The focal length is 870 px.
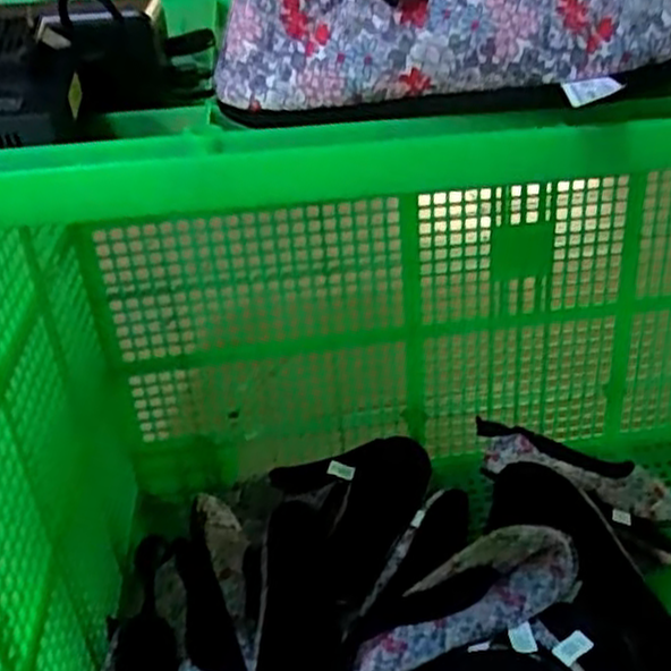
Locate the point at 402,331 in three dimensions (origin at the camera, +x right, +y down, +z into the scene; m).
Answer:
(0.078, -0.005, 1.008)

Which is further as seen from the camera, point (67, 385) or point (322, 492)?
point (322, 492)

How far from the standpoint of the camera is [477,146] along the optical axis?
13.70 inches

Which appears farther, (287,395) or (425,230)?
(287,395)

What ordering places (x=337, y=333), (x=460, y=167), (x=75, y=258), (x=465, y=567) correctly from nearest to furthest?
(x=460, y=167), (x=465, y=567), (x=75, y=258), (x=337, y=333)

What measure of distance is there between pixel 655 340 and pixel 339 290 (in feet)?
1.310

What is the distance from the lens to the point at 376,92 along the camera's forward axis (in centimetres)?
35.9

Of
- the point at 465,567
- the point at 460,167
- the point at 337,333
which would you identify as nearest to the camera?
the point at 460,167

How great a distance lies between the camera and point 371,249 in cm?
93.8

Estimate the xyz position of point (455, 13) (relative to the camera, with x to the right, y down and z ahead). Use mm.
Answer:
(48, -130, 347)

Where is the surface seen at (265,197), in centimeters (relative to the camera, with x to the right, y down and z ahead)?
(-2.7, -5.4, 33.9)

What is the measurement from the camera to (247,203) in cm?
34.1

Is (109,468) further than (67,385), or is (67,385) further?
(109,468)

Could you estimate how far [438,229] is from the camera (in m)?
0.932

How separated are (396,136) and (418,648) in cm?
56.5

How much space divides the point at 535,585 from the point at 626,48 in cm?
55.6

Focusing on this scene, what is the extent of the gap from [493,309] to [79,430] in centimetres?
47.5

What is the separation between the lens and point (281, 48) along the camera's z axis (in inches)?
14.18

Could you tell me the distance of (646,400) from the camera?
1.102 m

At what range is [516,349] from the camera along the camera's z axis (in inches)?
40.55

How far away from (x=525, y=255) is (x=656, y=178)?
0.165 meters

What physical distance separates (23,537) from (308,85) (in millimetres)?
454

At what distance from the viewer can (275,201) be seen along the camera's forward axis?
0.341 metres
